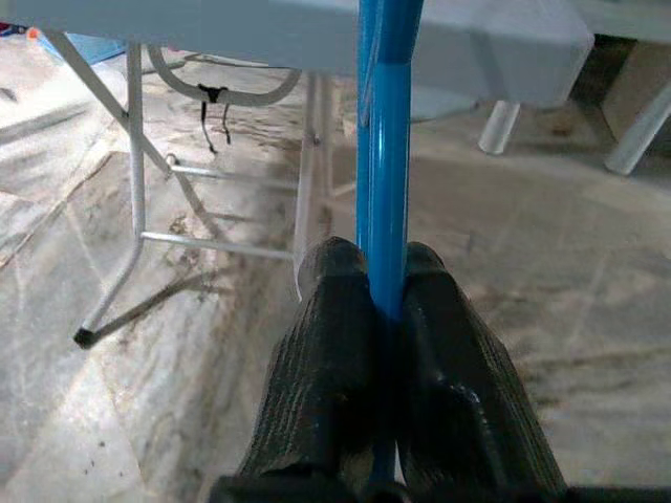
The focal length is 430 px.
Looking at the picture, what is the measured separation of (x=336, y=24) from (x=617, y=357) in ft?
3.175

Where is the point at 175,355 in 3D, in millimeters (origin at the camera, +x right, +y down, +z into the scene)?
(-314, 211, 828)

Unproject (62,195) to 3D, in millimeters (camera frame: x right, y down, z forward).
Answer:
(-686, -132, 1057)

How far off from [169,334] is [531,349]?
75.1 centimetres

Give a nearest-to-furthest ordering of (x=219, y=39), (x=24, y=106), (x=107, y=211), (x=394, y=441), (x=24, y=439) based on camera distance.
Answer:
1. (x=394, y=441)
2. (x=219, y=39)
3. (x=24, y=439)
4. (x=107, y=211)
5. (x=24, y=106)

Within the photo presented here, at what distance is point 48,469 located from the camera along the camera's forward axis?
2.280 feet

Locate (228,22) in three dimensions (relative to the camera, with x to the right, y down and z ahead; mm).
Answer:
(-62, -129, 241)

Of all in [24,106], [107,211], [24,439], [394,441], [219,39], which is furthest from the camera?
[24,106]

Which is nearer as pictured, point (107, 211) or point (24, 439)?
point (24, 439)

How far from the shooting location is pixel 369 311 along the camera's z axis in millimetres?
65

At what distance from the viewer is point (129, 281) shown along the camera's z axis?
92.0 centimetres

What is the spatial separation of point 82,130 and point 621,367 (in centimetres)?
149.6

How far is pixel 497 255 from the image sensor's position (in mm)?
1039

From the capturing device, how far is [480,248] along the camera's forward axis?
3.441ft

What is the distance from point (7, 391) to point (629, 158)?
161.9 centimetres

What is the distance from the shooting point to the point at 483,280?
0.988m

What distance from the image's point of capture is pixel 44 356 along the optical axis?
2.633ft

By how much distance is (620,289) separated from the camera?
101.2cm

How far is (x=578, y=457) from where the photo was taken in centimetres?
78.6

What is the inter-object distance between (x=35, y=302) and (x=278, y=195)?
58.6 centimetres

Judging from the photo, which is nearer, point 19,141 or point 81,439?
point 81,439

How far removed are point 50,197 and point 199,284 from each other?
47.4 cm

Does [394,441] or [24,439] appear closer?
[394,441]
